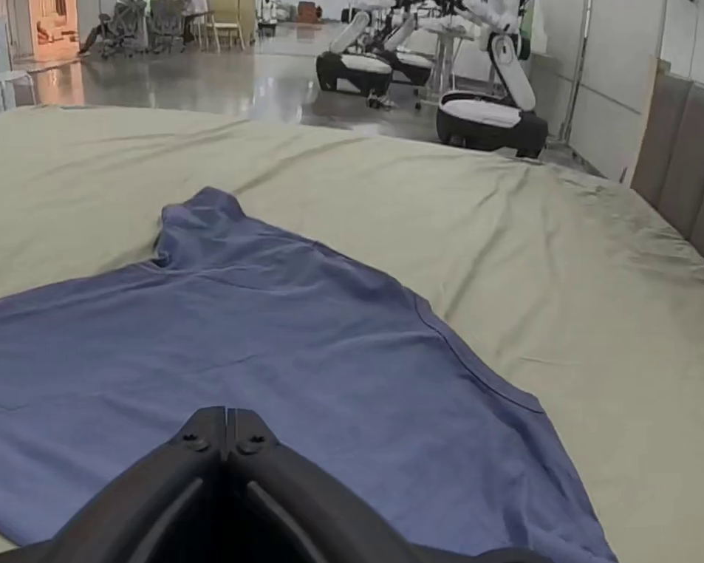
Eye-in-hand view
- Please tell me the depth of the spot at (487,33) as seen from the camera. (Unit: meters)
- about 2.296 meters
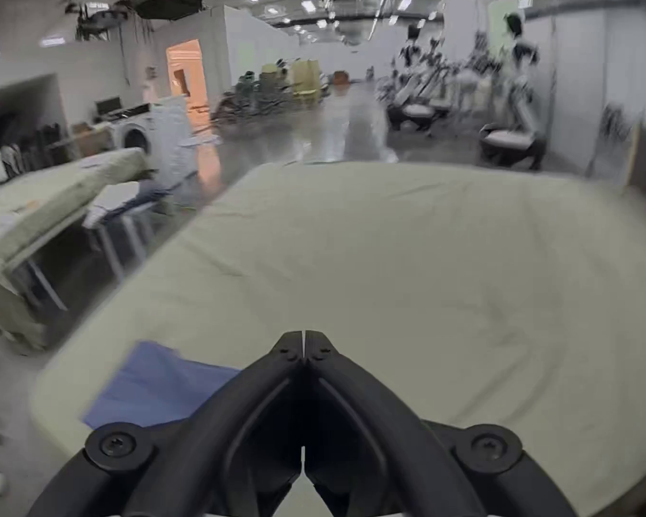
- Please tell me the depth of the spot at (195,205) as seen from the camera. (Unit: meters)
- about 1.826 meters
